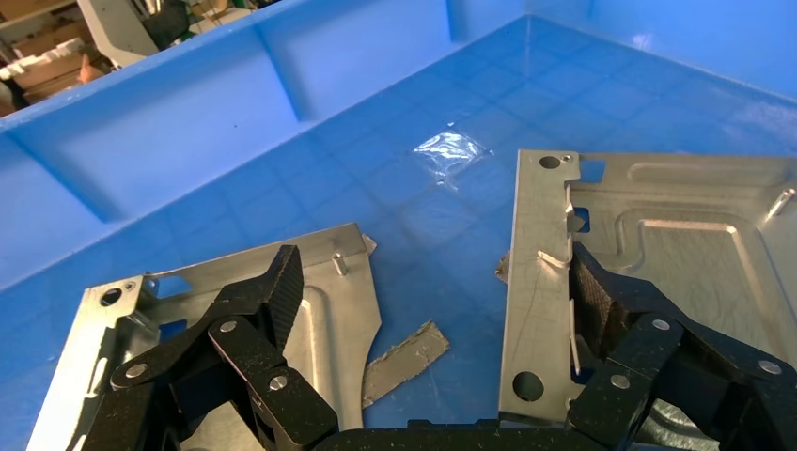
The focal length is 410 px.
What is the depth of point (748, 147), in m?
0.185
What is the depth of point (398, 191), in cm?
20.4
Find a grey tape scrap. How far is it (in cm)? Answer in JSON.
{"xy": [404, 352], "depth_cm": 14.9}
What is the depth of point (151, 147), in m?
0.216
